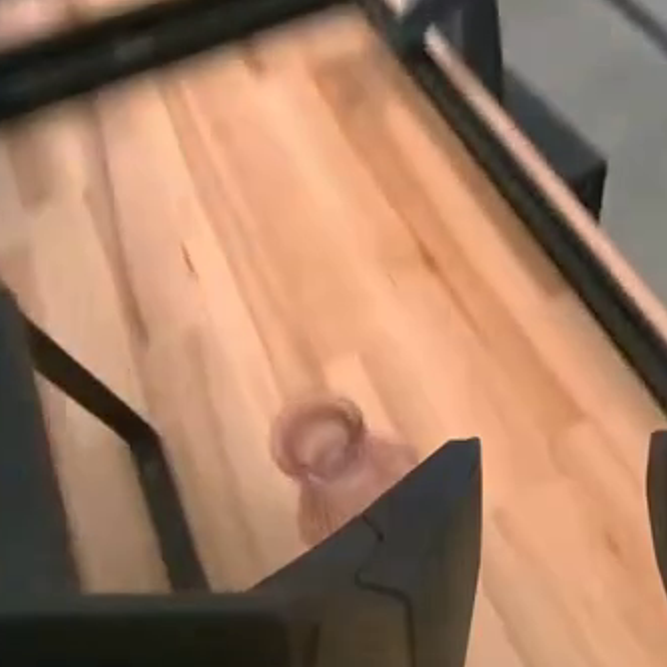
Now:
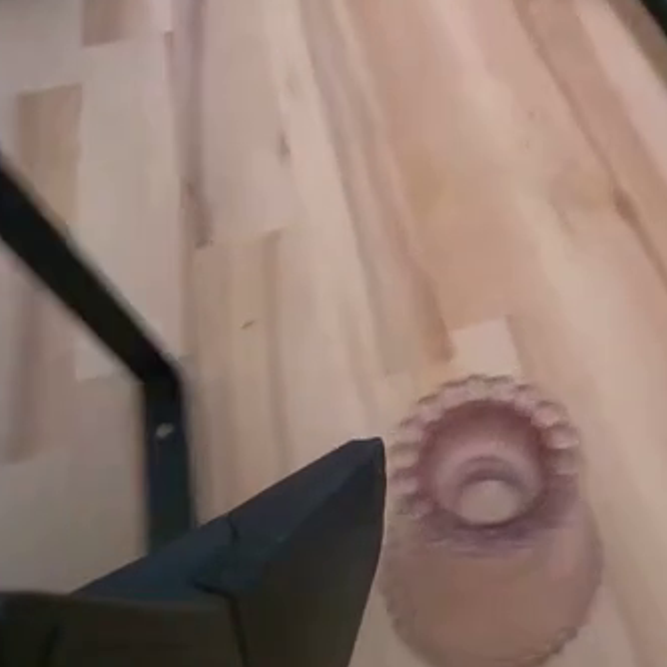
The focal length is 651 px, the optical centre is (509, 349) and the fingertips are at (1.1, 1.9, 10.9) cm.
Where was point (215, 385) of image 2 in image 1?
[176, 437]
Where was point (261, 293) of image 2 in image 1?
[193, 372]
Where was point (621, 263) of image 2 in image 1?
[432, 303]
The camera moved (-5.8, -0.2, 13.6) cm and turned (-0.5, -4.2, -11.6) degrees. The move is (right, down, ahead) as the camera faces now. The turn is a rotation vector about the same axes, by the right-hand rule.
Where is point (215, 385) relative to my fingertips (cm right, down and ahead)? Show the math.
Same point in image 1: (176, 437)
Lens distortion: small, but there's too little parallax to triangulate reliably
Depth ≈ 23.8 cm
Right of the camera = (x − centre x) × depth ÷ focal length = (215 − 509) × 23.8 ÷ 651 = -10.7 cm
Down from the camera = (y − centre y) × depth ÷ focal length = (385 − 349) × 23.8 ÷ 651 = 1.3 cm
Offset = (right, down, depth) − fingertips = (-10.7, 1.3, 23.8) − (1.1, 1.9, 10.9) = (-11.8, -0.6, 12.9) cm
Would the fingertips close on that exact spot? no
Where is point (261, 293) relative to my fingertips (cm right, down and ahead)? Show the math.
Same point in image 1: (193, 372)
Lens distortion: small, but there's too little parallax to triangulate reliably
Depth ≈ 25.8 cm
Right of the camera = (x − centre x) × depth ÷ focal length = (261 − 509) × 25.8 ÷ 651 = -9.8 cm
Down from the camera = (y − centre y) × depth ÷ focal length = (293 − 349) × 25.8 ÷ 651 = -2.2 cm
Offset = (right, down, depth) − fingertips = (-9.8, -2.2, 25.8) − (1.1, 1.9, 10.9) = (-10.9, -4.1, 14.9) cm
Would the fingertips close on that exact spot? no
